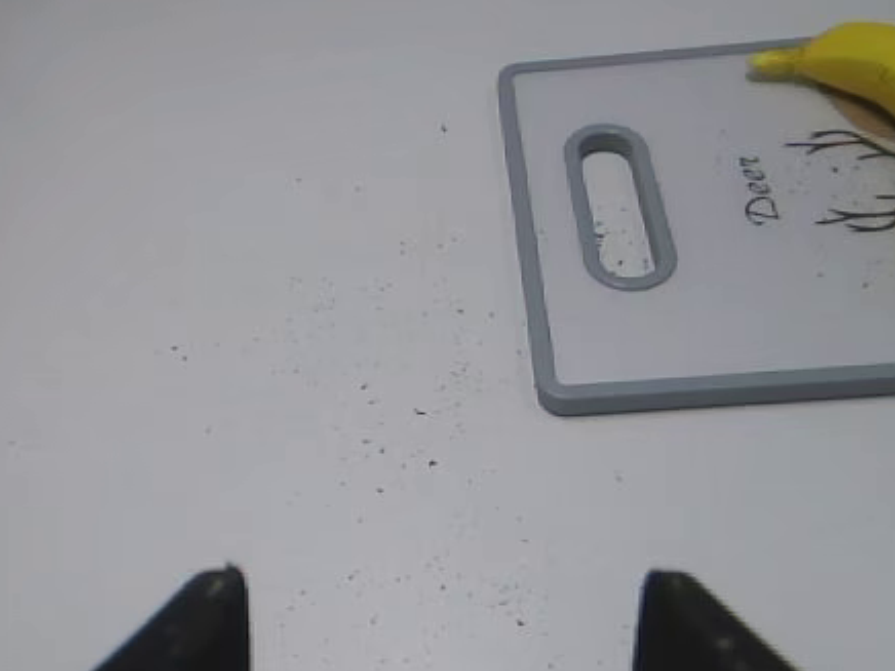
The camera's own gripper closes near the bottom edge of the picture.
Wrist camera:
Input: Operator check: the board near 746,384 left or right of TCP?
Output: Right
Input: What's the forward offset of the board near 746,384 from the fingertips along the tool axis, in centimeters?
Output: ~26.1 centimeters
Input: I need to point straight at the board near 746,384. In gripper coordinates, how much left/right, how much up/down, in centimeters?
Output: Right by 12.2 centimeters, down by 7.1 centimeters
